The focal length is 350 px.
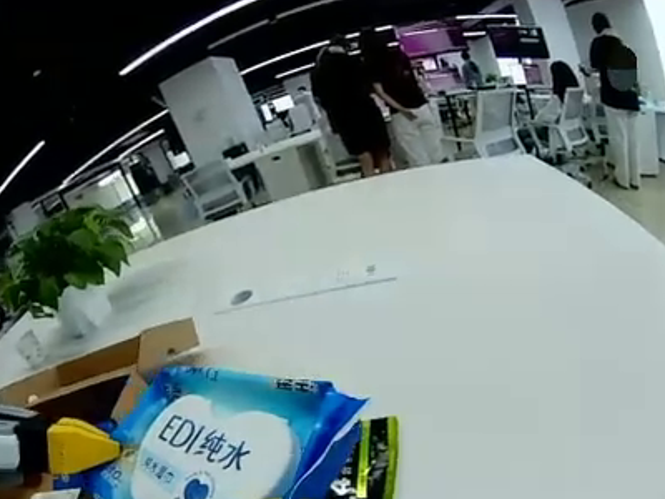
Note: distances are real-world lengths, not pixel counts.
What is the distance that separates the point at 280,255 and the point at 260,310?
0.19 metres

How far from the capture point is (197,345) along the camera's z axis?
43.1 cm

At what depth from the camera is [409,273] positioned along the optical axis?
477 millimetres

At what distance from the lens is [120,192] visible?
17.381 ft

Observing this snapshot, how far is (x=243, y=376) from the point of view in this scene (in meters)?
0.16

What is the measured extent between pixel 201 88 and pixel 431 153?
399.2 cm

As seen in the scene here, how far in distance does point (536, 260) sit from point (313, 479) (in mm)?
434

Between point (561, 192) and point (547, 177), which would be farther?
point (547, 177)

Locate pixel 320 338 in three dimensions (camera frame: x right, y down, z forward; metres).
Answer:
(-0.014, 0.104, 0.401)

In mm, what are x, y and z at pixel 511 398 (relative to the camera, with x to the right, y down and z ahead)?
(154, 113, 249)

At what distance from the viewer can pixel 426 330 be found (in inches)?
14.18

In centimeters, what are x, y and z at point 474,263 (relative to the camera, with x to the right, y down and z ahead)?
(19.5, 1.1, 45.7)

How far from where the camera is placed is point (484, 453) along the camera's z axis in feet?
0.69

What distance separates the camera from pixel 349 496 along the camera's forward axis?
0.21m

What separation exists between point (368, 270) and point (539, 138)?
2.91 m

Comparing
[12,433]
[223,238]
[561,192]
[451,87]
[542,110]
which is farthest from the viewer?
[451,87]

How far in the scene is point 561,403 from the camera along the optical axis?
0.23m

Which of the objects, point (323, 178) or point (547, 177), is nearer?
point (547, 177)

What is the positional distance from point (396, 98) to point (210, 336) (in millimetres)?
2550

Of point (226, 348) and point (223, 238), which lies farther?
point (223, 238)

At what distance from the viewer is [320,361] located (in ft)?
1.19

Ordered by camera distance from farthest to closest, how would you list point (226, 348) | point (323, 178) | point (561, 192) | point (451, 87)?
point (323, 178) > point (451, 87) > point (561, 192) > point (226, 348)

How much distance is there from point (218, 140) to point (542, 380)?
5683mm
